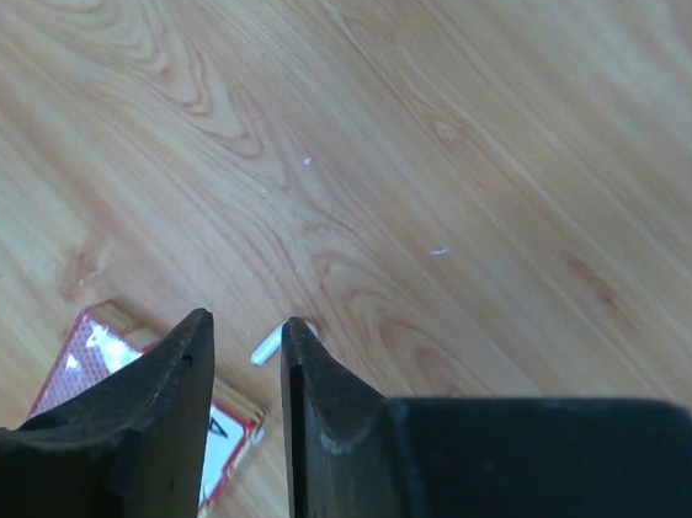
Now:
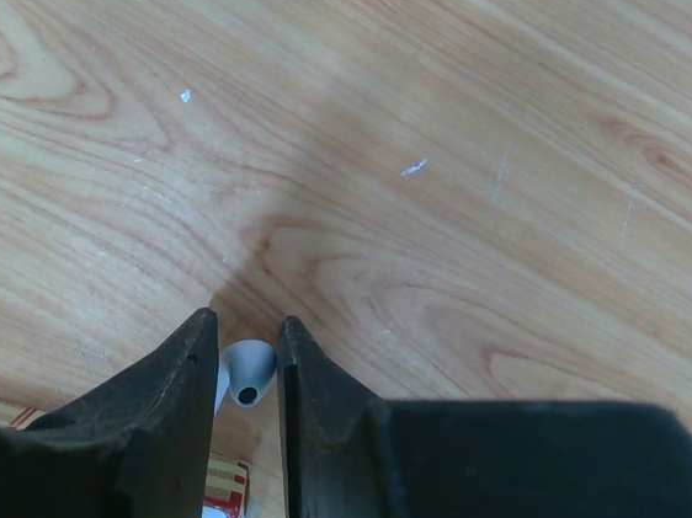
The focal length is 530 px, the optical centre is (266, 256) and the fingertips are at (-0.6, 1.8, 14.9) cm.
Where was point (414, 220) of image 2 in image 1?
[427, 285]
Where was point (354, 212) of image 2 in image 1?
[389, 267]
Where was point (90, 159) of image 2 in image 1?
[235, 180]
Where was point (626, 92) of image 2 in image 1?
[593, 248]
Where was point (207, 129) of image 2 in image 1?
[313, 185]
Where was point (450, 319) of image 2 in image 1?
[431, 359]
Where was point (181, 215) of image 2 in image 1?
[279, 233]
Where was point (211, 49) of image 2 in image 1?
[331, 137]
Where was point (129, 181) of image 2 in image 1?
[254, 202]
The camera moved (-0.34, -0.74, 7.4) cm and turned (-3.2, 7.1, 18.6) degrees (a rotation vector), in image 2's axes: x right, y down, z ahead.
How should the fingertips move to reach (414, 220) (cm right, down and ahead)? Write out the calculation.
Same point in image 1: (427, 285)
Lens distortion: small
Corrected for the turn = (427, 285) rotated by (3.2, -7.1, -18.6) degrees = (355, 214)
Disparity in x = 355 − 414 = -59 px
Pixels from centre = 355 − 266 = 89 px
Depth = (focal length × move right − pixels from centre × move ahead) / disparity = (530 × (-0.34) − 89 × 7.4) / (-59) = (-180.2 − 658.6) / (-59) = -838.8 / (-59) = 14.2 cm
Right of the camera = (x − centre x) × depth / focal length = (414 − 266) × 14.2 / 530 = 4.0 cm
Down from the camera = (y − centre y) × depth / focal length = (220 − 256) × 14.2 / 530 = -1.0 cm
Offset = (right, down, depth) − fingertips = (4.0, -1.0, 14.2) − (-0.6, 1.8, 14.9) = (4.6, -2.8, -0.7) cm
Between the fingers? no
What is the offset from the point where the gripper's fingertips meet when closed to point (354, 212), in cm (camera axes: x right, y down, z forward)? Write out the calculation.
Same point in image 1: (389, 267)
Lens distortion: small
Corrected for the turn = (389, 267) rotated by (3.2, -7.1, -18.6) degrees = (315, 209)
Disparity in x = 315 − 354 = -39 px
Pixels from centre = 315 − 266 = 49 px
Depth = (focal length × move right − pixels from centre × move ahead) / disparity = (530 × (-0.34) − 49 × 7.4) / (-39) = (-180.2 − 362.6) / (-39) = -542.8 / (-39) = 13.9 cm
Right of the camera = (x − centre x) × depth / focal length = (354 − 266) × 13.9 / 530 = 2.3 cm
Down from the camera = (y − centre y) × depth / focal length = (212 − 256) × 13.9 / 530 = -1.2 cm
Offset = (right, down, depth) − fingertips = (2.3, -1.2, 13.9) − (-0.6, 1.8, 14.9) = (2.9, -3.0, -1.0) cm
Between the fingers? no
